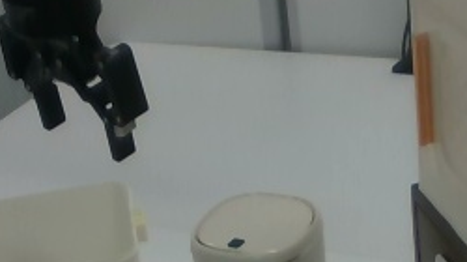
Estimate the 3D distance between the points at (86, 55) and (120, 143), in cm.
7.9
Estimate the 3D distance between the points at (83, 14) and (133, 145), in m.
0.117
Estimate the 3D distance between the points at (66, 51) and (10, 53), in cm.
8.4
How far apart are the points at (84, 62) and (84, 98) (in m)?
0.030
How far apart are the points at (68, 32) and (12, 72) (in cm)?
12.2
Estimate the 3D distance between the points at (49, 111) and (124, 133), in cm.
10.0
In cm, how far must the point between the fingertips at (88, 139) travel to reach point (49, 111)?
4.6
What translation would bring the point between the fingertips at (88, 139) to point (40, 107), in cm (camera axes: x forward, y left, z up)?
0.4, 4.3, 2.8
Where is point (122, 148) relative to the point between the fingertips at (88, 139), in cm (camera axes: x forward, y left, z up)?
-4.2, -3.4, -1.4
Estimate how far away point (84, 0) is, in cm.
86.9
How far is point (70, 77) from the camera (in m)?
0.905
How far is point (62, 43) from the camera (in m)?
0.896
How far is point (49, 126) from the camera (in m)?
0.994
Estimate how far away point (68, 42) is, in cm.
88.8
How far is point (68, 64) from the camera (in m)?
0.899
